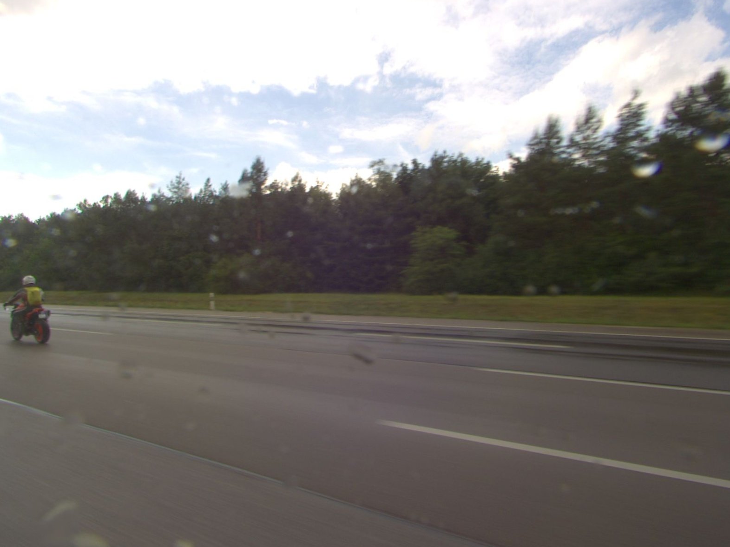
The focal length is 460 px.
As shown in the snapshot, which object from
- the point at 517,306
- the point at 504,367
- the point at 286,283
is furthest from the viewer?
the point at 286,283

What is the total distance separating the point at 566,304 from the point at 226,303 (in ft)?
74.7

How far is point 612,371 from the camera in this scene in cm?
808

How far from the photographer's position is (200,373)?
7.56 metres

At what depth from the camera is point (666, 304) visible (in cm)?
2047

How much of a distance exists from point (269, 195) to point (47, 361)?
114 ft

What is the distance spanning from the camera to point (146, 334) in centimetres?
1400

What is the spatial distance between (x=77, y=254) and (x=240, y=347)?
175ft

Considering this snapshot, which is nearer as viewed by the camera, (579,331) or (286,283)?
(579,331)

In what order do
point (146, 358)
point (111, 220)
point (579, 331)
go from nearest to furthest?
point (146, 358), point (579, 331), point (111, 220)

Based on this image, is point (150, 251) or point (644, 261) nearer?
point (644, 261)

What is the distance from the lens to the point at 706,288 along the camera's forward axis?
22485 millimetres

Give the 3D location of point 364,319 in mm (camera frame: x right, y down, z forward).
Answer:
(-29, 1909, 19761)

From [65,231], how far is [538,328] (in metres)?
62.6

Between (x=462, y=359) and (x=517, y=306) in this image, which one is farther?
(x=517, y=306)

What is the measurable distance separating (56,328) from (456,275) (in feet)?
81.2

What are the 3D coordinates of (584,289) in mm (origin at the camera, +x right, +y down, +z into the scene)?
(12662, 889, 26781)

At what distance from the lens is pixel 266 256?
3975 cm

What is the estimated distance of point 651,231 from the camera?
27618 mm

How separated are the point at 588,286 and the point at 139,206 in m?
45.6

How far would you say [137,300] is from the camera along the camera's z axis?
129ft

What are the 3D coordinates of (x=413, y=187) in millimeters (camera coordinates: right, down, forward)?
(4441, -7513, 42051)

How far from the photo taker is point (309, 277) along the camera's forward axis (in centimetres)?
4117
